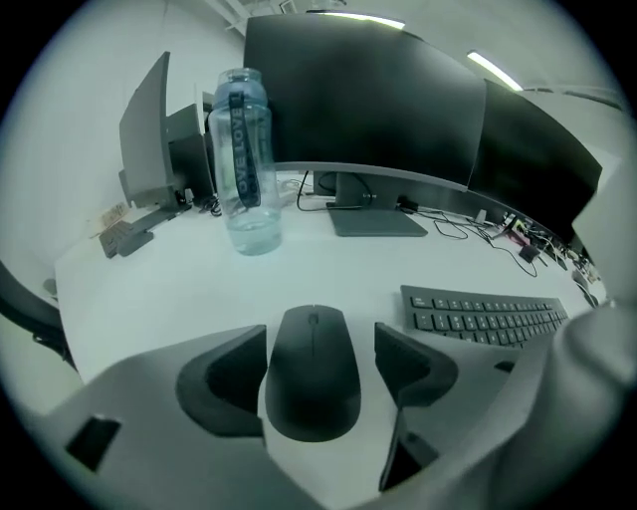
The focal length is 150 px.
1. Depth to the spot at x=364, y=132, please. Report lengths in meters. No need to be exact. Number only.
0.22
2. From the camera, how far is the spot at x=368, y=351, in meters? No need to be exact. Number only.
0.12
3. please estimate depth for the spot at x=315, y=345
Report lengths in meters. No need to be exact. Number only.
0.09
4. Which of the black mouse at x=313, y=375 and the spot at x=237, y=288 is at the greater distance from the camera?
spot at x=237, y=288
